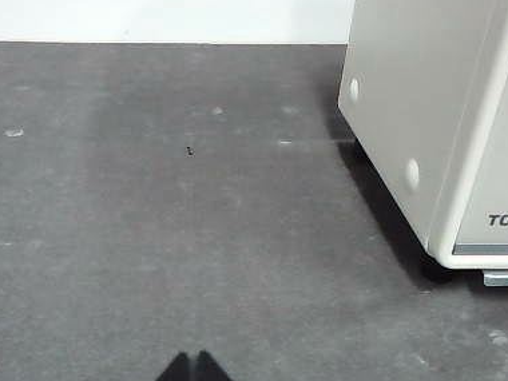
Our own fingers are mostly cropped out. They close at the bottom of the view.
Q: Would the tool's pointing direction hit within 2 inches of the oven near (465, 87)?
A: No.
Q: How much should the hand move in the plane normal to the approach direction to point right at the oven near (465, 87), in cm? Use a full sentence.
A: The sideways and vertical offset from the gripper's axis to the oven near (465, 87) is 12.0 centimetres to the right and 3.2 centimetres up.
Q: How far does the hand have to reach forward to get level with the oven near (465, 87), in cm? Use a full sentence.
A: The approach depth from the fingertips to the oven near (465, 87) is about 17.2 centimetres.
